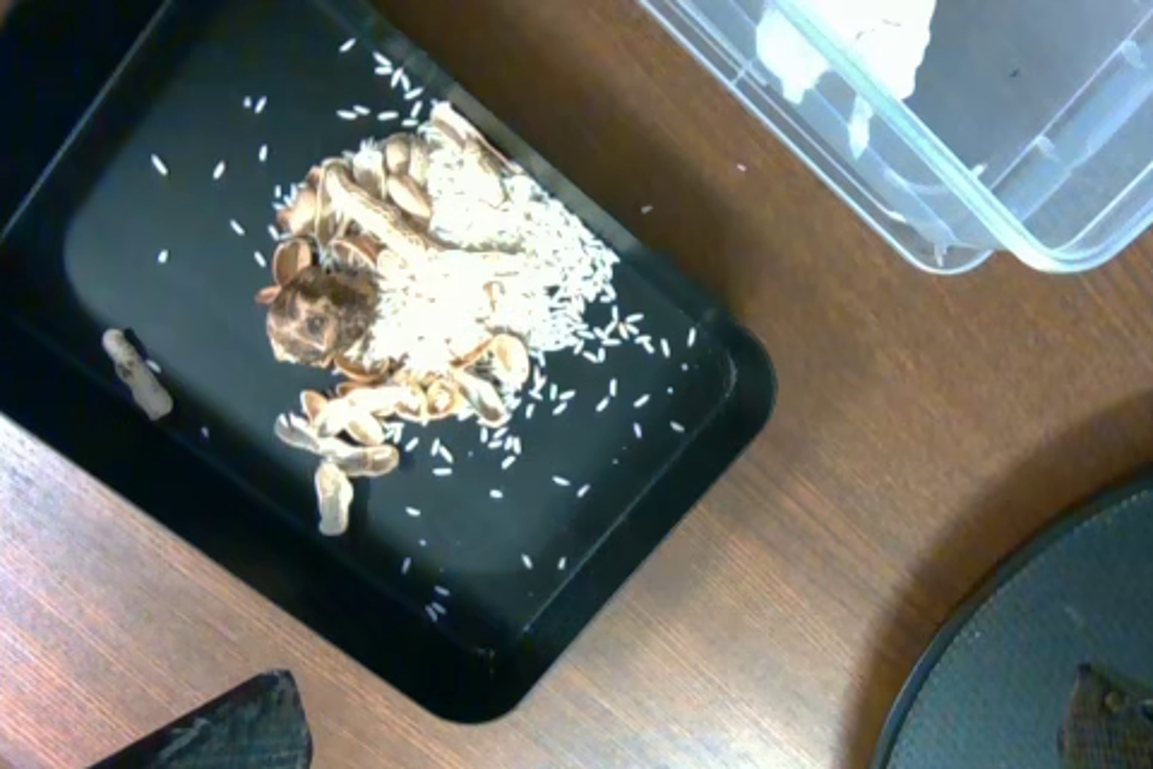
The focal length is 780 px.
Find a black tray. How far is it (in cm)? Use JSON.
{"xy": [90, 94], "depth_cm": 28.0}
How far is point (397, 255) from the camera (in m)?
0.292
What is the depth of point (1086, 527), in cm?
33.9
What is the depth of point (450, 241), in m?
0.295
